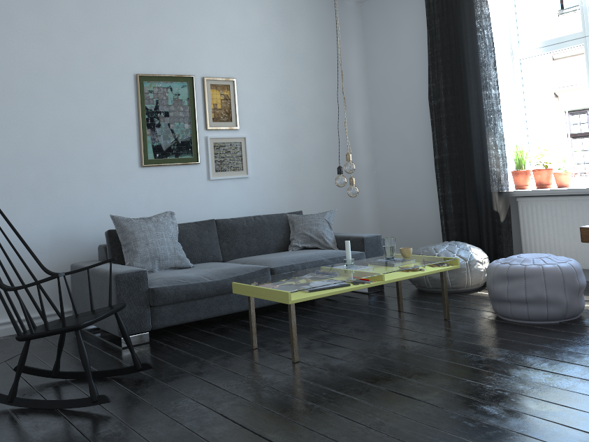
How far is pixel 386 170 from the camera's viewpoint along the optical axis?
6770mm

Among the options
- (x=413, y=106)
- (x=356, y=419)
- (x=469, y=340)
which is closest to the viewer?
(x=356, y=419)

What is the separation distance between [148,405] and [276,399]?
60cm

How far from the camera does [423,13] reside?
609cm

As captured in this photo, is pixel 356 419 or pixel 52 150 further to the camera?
pixel 52 150

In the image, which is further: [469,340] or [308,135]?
[308,135]

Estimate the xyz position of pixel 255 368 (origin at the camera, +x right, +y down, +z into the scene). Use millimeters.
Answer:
(-210, 785, 3423)

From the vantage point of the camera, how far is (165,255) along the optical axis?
184 inches

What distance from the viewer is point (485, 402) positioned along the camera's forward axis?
2.71m

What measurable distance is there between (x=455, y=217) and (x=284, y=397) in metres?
3.43

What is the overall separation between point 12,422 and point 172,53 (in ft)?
11.6

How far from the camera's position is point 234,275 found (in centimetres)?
453

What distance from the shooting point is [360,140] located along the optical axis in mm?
6789

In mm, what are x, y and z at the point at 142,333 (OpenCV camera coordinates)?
(-999, 732, 4151)

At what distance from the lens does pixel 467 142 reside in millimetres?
5680

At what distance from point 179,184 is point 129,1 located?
1.68m

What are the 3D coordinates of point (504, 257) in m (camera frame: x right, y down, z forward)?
(1.83, 0.31, 5.46)

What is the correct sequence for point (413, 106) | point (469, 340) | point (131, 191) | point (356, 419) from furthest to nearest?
point (413, 106) → point (131, 191) → point (469, 340) → point (356, 419)

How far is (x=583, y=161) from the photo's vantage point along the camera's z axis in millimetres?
5448

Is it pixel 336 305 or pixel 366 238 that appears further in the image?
pixel 366 238

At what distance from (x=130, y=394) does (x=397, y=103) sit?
439cm

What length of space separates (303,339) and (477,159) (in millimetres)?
2617

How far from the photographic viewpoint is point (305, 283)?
32.0ft
